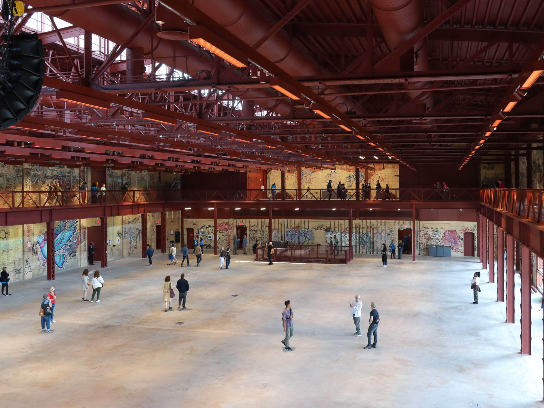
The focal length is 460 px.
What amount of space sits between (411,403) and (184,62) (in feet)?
29.2

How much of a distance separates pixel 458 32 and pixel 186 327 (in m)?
12.8

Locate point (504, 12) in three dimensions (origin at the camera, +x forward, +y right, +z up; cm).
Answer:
(865, 436, 359)

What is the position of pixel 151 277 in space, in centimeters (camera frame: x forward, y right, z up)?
(2717, -704, -431)

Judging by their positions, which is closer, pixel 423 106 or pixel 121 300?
pixel 423 106

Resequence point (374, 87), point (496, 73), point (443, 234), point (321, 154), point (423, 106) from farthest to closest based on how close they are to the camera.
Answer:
point (443, 234) → point (321, 154) → point (423, 106) → point (374, 87) → point (496, 73)

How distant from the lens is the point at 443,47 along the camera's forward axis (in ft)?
39.0

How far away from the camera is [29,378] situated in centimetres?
1193

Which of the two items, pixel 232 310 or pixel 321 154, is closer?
pixel 232 310

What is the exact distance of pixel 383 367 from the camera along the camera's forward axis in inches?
495

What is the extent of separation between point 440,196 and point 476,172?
7250mm

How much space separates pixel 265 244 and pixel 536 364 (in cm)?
2882

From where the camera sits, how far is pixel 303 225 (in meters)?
40.3

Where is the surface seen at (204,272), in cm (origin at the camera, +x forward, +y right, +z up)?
(2908, -425, -428)

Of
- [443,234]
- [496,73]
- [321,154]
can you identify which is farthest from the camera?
[443,234]

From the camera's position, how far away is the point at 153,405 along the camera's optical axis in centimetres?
1031

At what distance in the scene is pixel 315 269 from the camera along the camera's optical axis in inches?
1194

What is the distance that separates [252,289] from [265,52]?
1656 cm

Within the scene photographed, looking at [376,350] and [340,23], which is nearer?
[340,23]

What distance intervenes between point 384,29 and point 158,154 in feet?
53.6

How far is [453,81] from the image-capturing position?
15435 millimetres

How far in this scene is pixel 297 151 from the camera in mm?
23336

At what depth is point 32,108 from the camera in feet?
18.1
